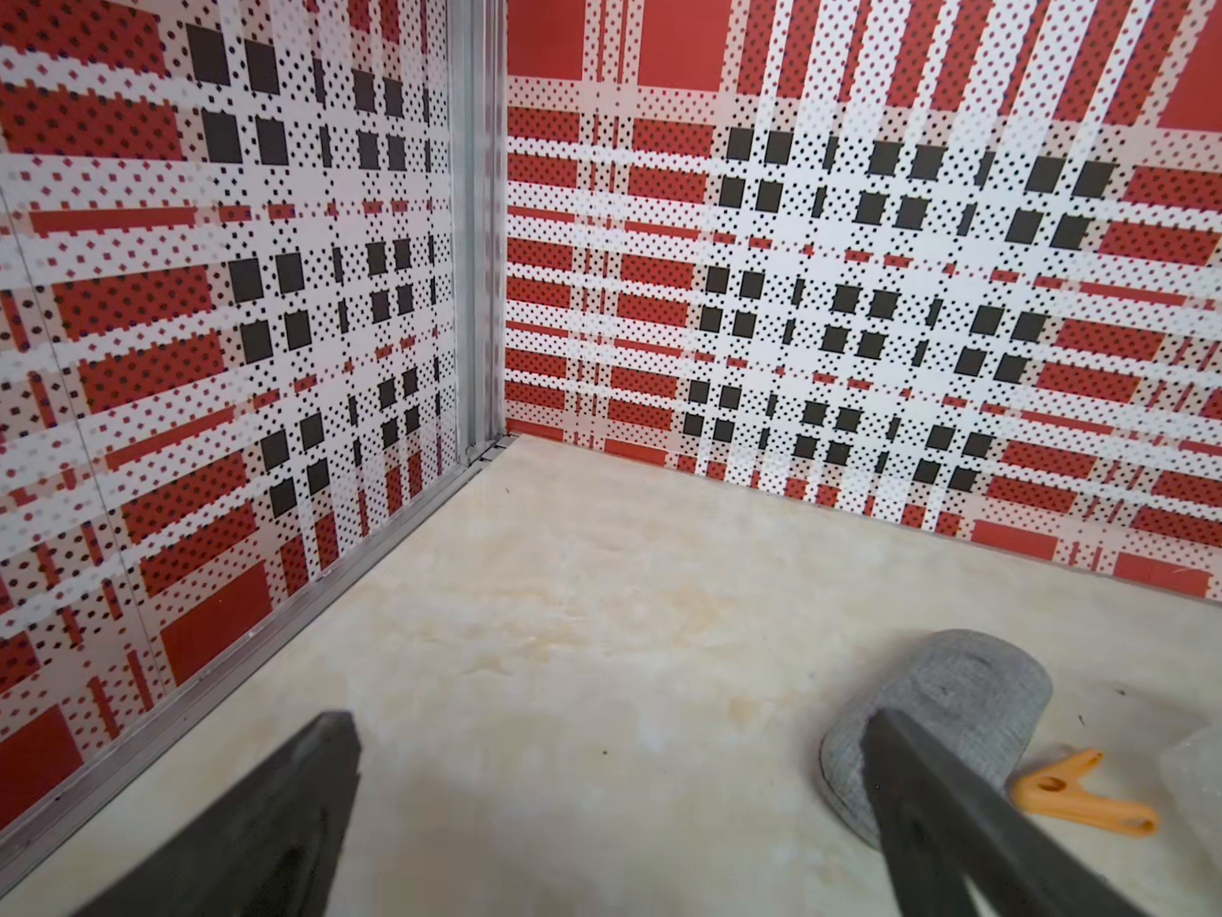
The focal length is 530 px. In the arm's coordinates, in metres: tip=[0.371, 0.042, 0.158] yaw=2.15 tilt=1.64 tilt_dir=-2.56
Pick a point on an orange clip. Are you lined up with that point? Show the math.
Orange clip: pixel (1049, 793)
Where the gripper would land if it went straight down: below the image
Gap right in the image ≈ 0.220 m
Gap up in the image ≈ 0.100 m
Image right, in the arm's axes = (cos(yaw), sin(yaw)) = (cos(2.15), sin(2.15)) = (-0.547, 0.837)
Image up, in the arm's axes = (-sin(yaw), cos(yaw)) = (-0.837, -0.547)
Move = gap right × image right + gap up × image up = 0.220 × (-0.547, 0.837) + 0.100 × (-0.837, -0.547) = (-0.204, 0.129) m
New position = tip + move = (0.371, 0.042) + (-0.204, 0.129) = (0.167, 0.171) m
Distance to move = √((-0.204)² + 0.129²) = 0.241 m
Lined up (within 0.02 m)? 0.241 ≥ 0.02, so no
